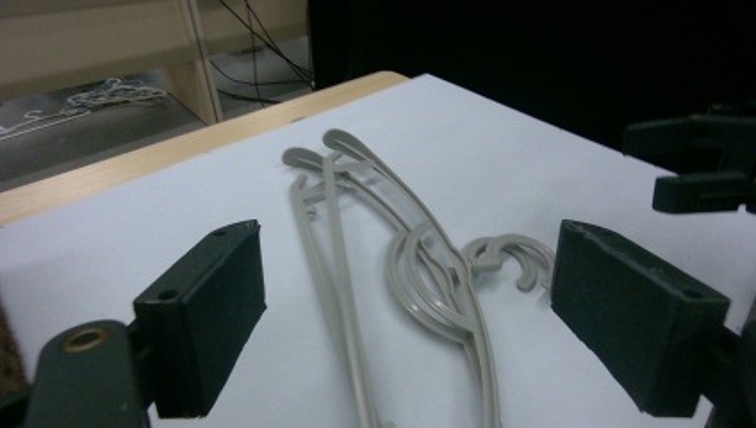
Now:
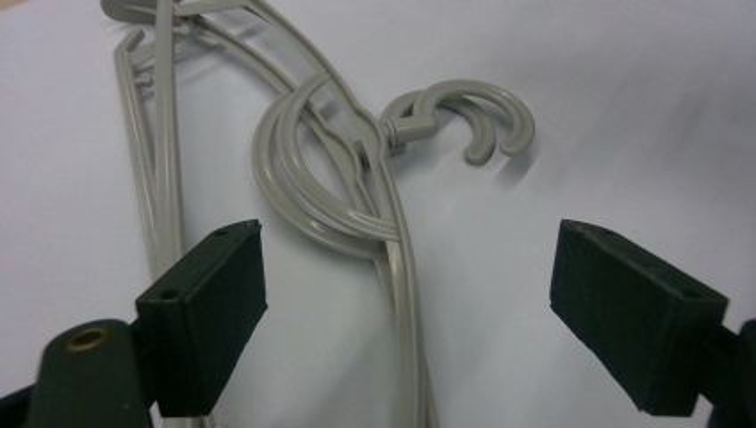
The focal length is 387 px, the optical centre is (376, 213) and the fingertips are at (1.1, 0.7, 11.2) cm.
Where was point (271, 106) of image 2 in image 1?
[393, 238]
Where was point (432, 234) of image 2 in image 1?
[500, 334]
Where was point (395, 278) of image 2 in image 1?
[479, 355]
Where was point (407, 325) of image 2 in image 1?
[486, 380]
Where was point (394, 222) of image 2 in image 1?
[476, 321]
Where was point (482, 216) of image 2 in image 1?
[528, 325]
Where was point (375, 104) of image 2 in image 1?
[461, 244]
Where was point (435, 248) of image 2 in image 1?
[500, 342]
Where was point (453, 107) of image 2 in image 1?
[509, 250]
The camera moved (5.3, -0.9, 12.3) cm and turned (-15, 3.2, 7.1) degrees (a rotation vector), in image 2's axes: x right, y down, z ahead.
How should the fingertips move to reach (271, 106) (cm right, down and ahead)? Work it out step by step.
In image 1: (393, 238)
Lens distortion: small
Without the rotation = (393, 238) rotated by (15, -3.2, -7.1) degrees = (368, 135)
Shift in x = 368 − 271 = 97 px
Pixels from centre = 368 − 376 = -8 px
Depth = (focal length × move right − pixels from centre × move ahead) ÷ shift = (387 × 5.3 − (-8) × 12.3) ÷ 97 = (2051.1 − (-98.4)) ÷ 97 = 2149.5 ÷ 97 = 22.2 cm
Right of the camera = (x − centre x) × depth ÷ focal length = (271 − 376) × 22.2 ÷ 387 = -6.0 cm
Down from the camera = (y − centre y) × depth ÷ focal length = (106 − 213) × 22.2 ÷ 387 = -6.1 cm
Offset = (right, down, depth) − fingertips = (-6.0, -6.1, 22.2) − (1.1, 0.7, 11.2) = (-7.1, -6.8, 11.0) cm
Between the fingers? no
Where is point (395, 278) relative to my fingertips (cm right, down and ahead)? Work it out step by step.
In image 1: (479, 355)
Lens distortion: small
Without the rotation = (479, 355) rotated by (15, -3.2, -7.1) degrees = (461, 236)
Shift in x = 461 − 395 = 66 px
Pixels from centre = 461 − 376 = 85 px
Depth = (focal length × move right − pixels from centre × move ahead) ÷ shift = (387 × 5.3 − 85 × 12.3) ÷ 66 = (2051.1 − 1045.5) ÷ 66 = 1005.6 ÷ 66 = 15.2 cm
Right of the camera = (x − centre x) × depth ÷ focal length = (395 − 376) × 15.2 ÷ 387 = 0.7 cm
Down from the camera = (y − centre y) × depth ÷ focal length = (278 − 213) × 15.2 ÷ 387 = 2.6 cm
Offset = (right, down, depth) − fingertips = (0.7, 2.6, 15.2) − (1.1, 0.7, 11.2) = (-0.4, 1.9, 4.0) cm
Between the fingers? no
